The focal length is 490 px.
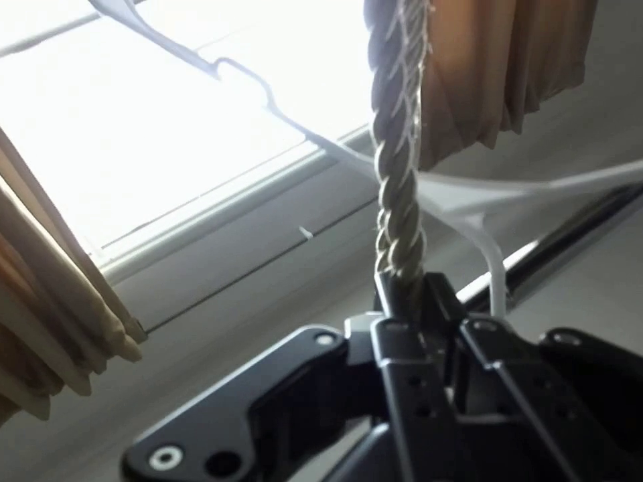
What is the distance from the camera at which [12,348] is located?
92.6 cm

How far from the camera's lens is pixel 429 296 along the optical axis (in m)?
0.15

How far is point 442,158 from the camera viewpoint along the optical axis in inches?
49.75

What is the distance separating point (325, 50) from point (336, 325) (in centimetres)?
71.7

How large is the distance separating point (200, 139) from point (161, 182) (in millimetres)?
134

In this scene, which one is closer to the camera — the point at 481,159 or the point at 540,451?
the point at 540,451

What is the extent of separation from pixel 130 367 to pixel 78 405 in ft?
0.50

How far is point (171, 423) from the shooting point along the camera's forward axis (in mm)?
89

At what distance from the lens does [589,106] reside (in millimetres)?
1634

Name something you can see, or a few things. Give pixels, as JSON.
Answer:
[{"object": "white coat hanger", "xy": [469, 195]}, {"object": "white rope", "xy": [399, 134]}]

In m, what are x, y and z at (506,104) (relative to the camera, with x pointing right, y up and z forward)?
(0.476, 0.351, 1.270)

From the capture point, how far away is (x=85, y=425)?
49.19 inches

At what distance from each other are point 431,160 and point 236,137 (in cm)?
49.6

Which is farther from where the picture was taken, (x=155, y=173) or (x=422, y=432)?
(x=155, y=173)

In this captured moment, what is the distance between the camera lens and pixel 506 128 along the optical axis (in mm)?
1300

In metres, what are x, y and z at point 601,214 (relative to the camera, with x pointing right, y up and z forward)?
(0.172, 0.016, 0.304)

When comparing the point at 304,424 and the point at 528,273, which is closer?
the point at 304,424

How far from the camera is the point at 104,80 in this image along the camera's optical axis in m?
0.99
